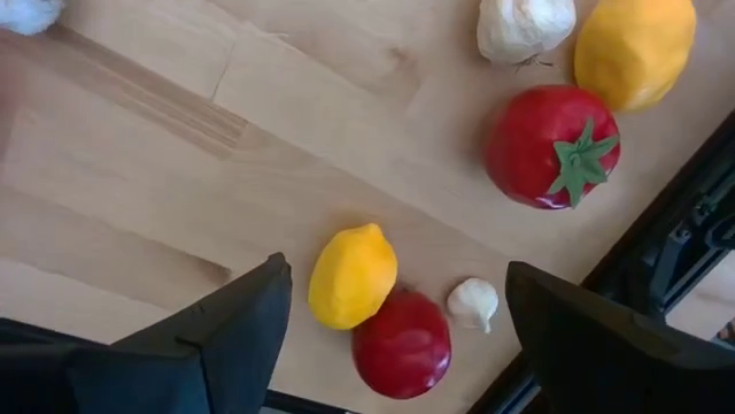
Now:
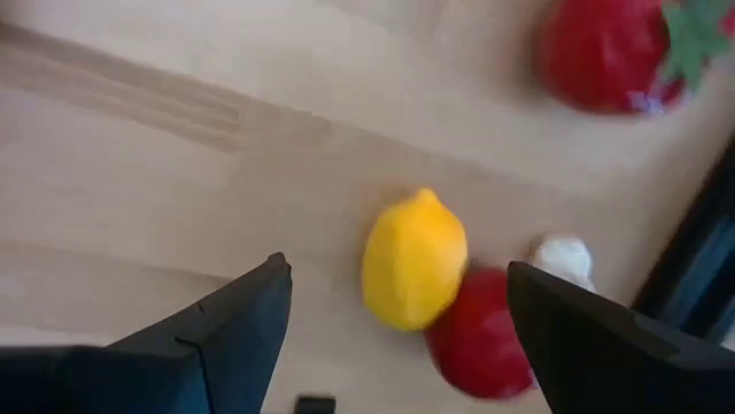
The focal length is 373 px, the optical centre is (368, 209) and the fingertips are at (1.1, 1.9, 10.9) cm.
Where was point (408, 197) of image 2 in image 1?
[358, 227]
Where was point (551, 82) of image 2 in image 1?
[486, 167]
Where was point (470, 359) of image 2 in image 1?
[381, 363]
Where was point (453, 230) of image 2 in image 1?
[387, 261]
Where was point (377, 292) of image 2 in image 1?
[318, 297]
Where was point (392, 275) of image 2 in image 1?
[332, 285]
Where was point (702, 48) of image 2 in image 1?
[584, 174]
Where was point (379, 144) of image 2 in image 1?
[346, 180]
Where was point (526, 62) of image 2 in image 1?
[475, 141]
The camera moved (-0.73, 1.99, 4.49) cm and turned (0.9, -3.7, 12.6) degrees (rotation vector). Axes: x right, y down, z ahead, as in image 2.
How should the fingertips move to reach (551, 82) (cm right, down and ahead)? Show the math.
Same point in image 1: (486, 167)
Lens distortion: small
Without the rotation = (486, 167) rotated by (-0.9, 3.7, -12.6) degrees = (501, 144)
Parallax in y = 144 − 82 = 62 px
Pixels from centre = 144 − 209 = -65 px
Depth = (focal length × move down − pixels from centre × move ahead) / parallax = (373 × 1.99 − (-65) × 4.49) / 62 = (742.27 − (-291.85)) / 62 = 1034.12 / 62 = 16.7 cm
Right of the camera = (x − centre x) × depth / focal length = (551 − 368) × 16.7 / 373 = 8.2 cm
Down from the camera = (y − centre y) × depth / focal length = (82 − 209) × 16.7 / 373 = -5.7 cm
From the fingertips = (right, down, depth) − fingertips = (8.2, -5.7, 16.7) − (1.1, 1.9, 10.9) = (7.1, -7.6, 5.8) cm
Between the fingers? no
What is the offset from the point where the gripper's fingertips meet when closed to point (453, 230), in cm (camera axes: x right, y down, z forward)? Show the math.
Same point in image 1: (387, 261)
Lens distortion: small
Without the rotation = (387, 261) rotated by (-0.9, 3.7, -12.6) degrees = (423, 259)
Parallax in x = 423 − 453 = -30 px
Pixels from centre = 423 − 368 = 55 px
Depth = (focal length × move right − pixels from centre × move ahead) / parallax = (373 × (-0.73) − 55 × 4.49) / (-30) = (-272.29 − 246.95) / (-30) = -519.24 / (-30) = 17.3 cm
Right of the camera = (x − centre x) × depth / focal length = (453 − 368) × 17.3 / 373 = 3.9 cm
Down from the camera = (y − centre y) × depth / focal length = (230 − 209) × 17.3 / 373 = 1.0 cm
From the fingertips = (right, down, depth) − fingertips = (3.9, 1.0, 17.3) − (1.1, 1.9, 10.9) = (2.8, -0.9, 6.4) cm
Between the fingers? no
